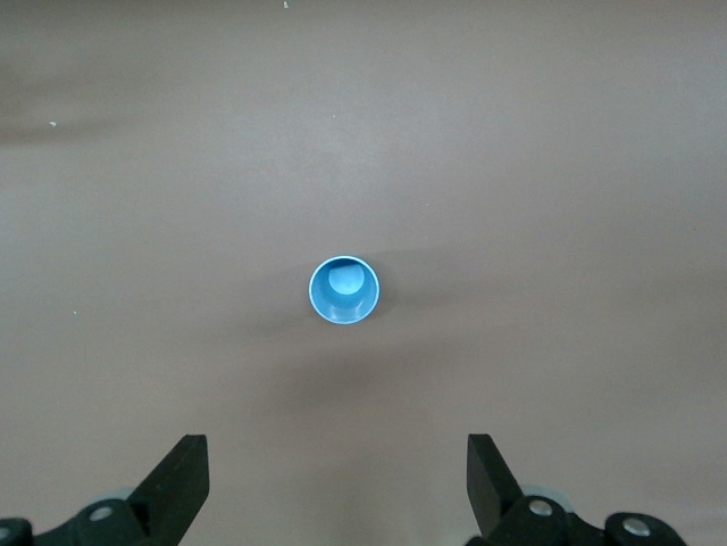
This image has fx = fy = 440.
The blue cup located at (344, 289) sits 0.422 m from the gripper's fingertips.
